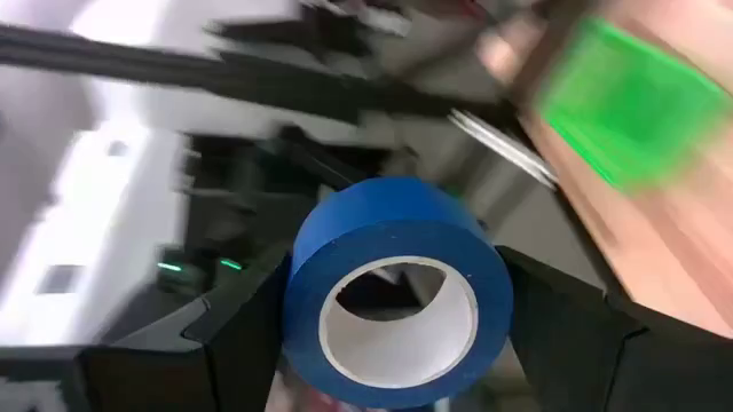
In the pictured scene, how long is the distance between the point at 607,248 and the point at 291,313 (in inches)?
17.21

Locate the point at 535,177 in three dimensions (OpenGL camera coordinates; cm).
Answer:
(24.2, 3.7, -52.5)

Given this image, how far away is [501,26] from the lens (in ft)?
1.50

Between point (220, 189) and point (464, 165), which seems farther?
point (220, 189)

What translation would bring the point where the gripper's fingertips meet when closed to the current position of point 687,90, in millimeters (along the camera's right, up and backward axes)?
(271, 117, -211)

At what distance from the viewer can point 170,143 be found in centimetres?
377.5

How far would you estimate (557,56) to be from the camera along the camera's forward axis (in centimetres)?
48.4

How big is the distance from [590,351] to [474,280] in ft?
0.09

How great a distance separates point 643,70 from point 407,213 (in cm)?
39.1

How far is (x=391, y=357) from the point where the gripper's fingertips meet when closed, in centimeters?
2.7

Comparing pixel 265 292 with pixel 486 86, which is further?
pixel 486 86

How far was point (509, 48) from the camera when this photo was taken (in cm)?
56.9

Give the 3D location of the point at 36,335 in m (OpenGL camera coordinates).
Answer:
(-2.418, -0.972, -2.707)

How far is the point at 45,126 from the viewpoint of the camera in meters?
3.26

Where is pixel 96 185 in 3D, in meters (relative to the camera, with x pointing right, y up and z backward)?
(-2.483, 0.166, -3.409)

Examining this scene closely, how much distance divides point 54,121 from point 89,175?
1.796 feet

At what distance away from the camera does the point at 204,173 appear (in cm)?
286.0

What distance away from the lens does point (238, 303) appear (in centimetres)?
7.0

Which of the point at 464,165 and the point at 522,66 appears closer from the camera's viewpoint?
the point at 522,66

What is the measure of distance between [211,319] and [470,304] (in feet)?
0.20

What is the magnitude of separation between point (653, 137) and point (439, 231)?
1.250ft

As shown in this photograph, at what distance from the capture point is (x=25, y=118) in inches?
121.87

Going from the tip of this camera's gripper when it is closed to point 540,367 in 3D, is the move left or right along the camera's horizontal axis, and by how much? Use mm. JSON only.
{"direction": "right", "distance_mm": 28}

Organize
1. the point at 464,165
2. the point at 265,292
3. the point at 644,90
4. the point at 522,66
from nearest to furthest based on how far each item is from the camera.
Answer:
the point at 265,292 → the point at 644,90 → the point at 522,66 → the point at 464,165

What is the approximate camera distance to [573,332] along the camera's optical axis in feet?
0.23

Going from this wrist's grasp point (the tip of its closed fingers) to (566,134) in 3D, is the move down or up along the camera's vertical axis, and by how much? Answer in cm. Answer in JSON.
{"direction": "up", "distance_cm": 9.5}

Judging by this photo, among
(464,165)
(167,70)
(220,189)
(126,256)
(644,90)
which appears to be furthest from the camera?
(126,256)
